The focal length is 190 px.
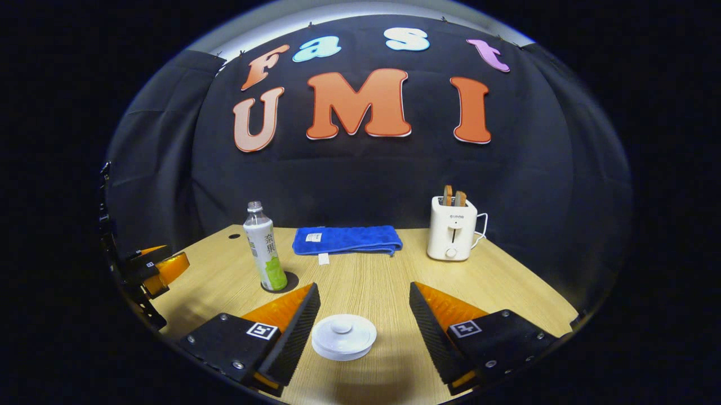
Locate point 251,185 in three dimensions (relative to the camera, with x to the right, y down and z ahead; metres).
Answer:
(-0.489, -0.111, 0.688)

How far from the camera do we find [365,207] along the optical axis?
0.69 m

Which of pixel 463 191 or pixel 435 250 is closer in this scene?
pixel 435 250

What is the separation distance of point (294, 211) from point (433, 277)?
1.930ft

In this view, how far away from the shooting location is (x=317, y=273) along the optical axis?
41.9cm

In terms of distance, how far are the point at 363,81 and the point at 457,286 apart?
778 mm

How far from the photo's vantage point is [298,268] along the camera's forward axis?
0.44 metres

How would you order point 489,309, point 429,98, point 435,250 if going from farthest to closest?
1. point 429,98
2. point 435,250
3. point 489,309

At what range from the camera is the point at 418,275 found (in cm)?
40.0

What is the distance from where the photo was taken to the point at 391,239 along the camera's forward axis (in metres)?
0.56

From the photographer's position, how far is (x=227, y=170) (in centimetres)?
67.5

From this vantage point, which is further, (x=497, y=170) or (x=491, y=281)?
(x=497, y=170)

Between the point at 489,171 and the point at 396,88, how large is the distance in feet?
1.71

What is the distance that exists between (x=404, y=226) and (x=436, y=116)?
50.3 cm

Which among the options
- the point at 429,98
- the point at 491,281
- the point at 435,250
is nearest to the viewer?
the point at 491,281

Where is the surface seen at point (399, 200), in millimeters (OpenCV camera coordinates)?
(144, -29, 670)

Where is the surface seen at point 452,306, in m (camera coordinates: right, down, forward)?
(0.061, 0.076, 0.093)

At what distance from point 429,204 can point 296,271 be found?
54.2cm

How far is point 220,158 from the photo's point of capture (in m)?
0.66

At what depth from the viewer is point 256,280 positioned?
359 millimetres

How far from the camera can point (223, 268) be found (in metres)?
0.38

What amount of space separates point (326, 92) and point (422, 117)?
1.199 ft

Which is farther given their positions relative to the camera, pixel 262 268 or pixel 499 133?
pixel 499 133
